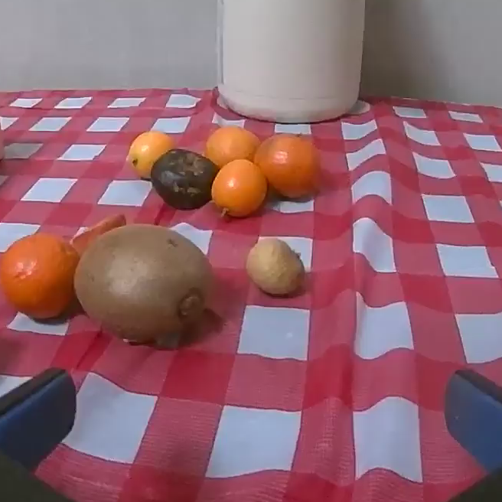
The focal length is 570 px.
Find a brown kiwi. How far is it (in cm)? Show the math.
Location: (142, 278)
Edges: (78, 266), (207, 300)
Apparent size = √((207 − 78)² + (300 − 266)²) = 133 px
Real size ≈ 5.6 cm
Depth = focal length × real size ÷ apparent size = 570 × 5.6 ÷ 133 = 24.0 cm
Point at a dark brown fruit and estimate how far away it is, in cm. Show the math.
Location: (184, 174)
Edges: (152, 172), (211, 186)
Apparent size = √((211 − 152)² + (186 − 172)²) = 61 px
Real size ≈ 3.8 cm
Depth = focal length × real size ÷ apparent size = 570 × 3.8 ÷ 61 = 35.5 cm
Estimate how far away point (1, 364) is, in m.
0.22
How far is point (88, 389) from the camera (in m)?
0.21
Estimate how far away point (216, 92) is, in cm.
51.4
